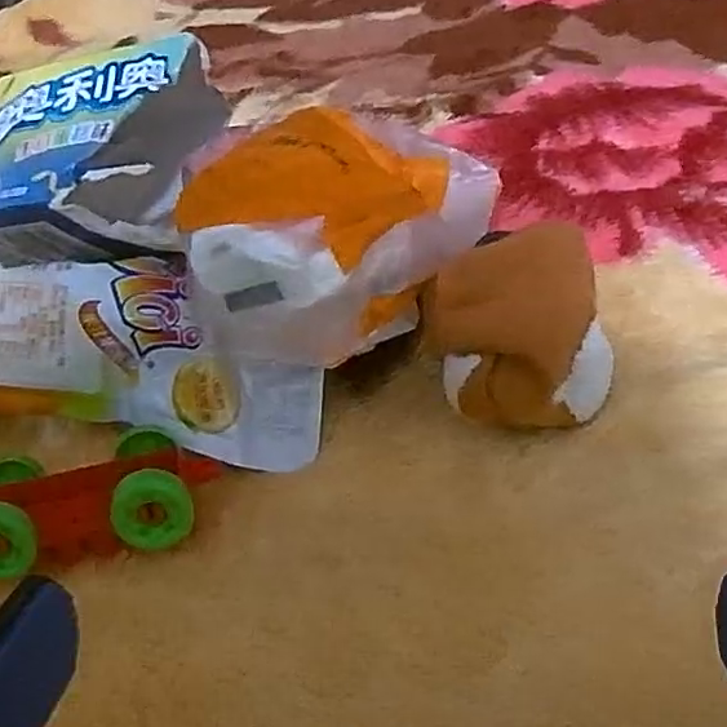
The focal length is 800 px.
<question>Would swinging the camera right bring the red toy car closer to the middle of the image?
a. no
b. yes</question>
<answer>a.</answer>
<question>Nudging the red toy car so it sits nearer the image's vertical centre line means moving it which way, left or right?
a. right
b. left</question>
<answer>a.</answer>
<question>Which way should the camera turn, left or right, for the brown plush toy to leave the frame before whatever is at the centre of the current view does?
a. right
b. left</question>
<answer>b.</answer>
